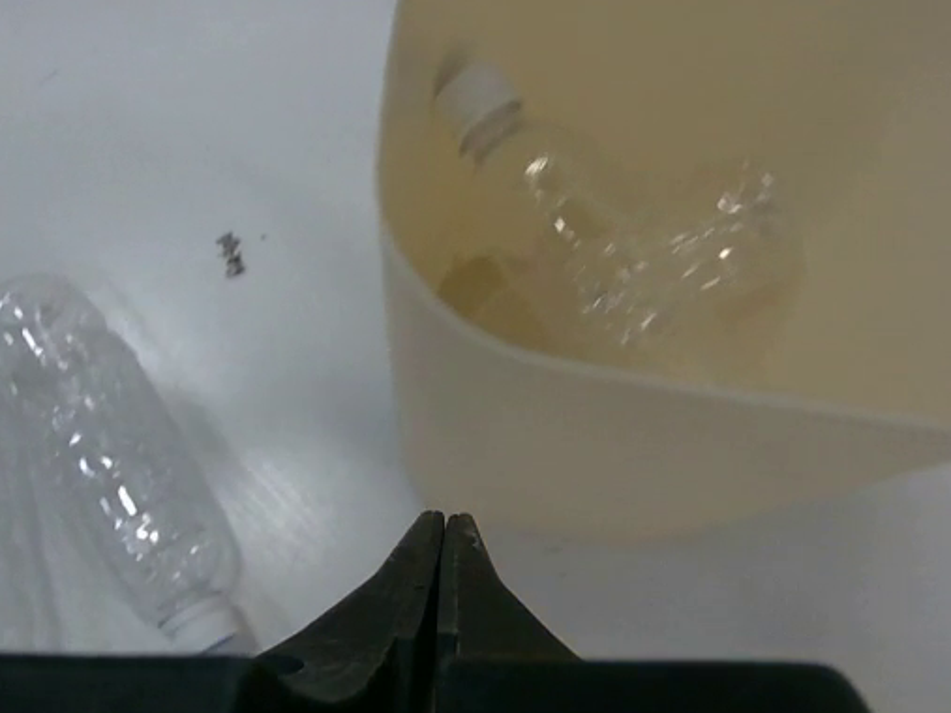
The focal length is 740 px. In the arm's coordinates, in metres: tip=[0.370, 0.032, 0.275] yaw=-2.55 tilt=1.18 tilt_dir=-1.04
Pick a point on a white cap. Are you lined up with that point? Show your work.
White cap: pixel (471, 94)
Going straight down, the gripper lands at: (398, 616)
Offset right in the image ≈ 0.017 m
Offset up in the image ≈ 0.194 m
Image right, in the arm's axes = (cos(yaw), sin(yaw)) = (cos(-2.55), sin(-2.55)) = (-0.830, -0.558)
Image up, in the arm's axes = (-sin(yaw), cos(yaw)) = (0.558, -0.830)
Move = offset right * image right + offset up * image up = 0.017 * (-0.830, -0.558) + 0.194 * (0.558, -0.830) = (0.094, -0.171) m
New position = tip + move = (0.370, 0.032) + (0.094, -0.171) = (0.464, -0.139) m
Length of the move = sqrt(0.094^2 + (-0.171)^2) = 0.195 m
Lined up (within 0.02 m)? 0.195 >= 0.02, so no
